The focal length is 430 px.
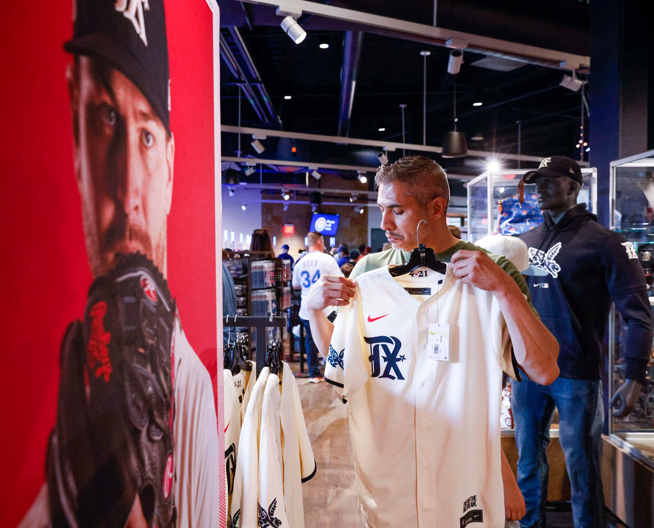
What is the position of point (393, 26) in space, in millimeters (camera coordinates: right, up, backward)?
(610, 2194, -3973)

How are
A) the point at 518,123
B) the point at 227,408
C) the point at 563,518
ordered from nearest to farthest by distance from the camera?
the point at 227,408 < the point at 563,518 < the point at 518,123

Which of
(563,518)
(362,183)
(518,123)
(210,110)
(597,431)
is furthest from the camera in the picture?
(362,183)

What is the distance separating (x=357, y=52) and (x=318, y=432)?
517 cm

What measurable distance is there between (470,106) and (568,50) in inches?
223

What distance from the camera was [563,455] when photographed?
286cm

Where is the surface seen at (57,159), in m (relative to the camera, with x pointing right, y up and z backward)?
(-0.31, 0.12, -0.49)

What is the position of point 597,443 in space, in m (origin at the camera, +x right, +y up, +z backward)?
(1.44, -0.95, -2.29)

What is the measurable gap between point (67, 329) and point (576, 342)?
8.07 feet

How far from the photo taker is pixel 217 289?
1217mm

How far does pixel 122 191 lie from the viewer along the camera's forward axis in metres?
0.65

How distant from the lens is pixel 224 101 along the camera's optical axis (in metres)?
10.4

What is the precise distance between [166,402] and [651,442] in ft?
10.6

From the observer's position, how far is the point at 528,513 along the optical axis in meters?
2.45

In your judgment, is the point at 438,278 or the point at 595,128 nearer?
the point at 438,278

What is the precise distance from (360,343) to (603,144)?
3.01m

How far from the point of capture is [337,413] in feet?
15.8

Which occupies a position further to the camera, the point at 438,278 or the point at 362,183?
the point at 362,183

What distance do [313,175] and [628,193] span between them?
30.9 feet

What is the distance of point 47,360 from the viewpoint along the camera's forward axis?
1.57 feet

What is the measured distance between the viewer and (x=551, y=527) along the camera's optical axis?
272 centimetres

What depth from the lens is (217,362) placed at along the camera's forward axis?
1200 millimetres

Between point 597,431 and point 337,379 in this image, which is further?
point 597,431
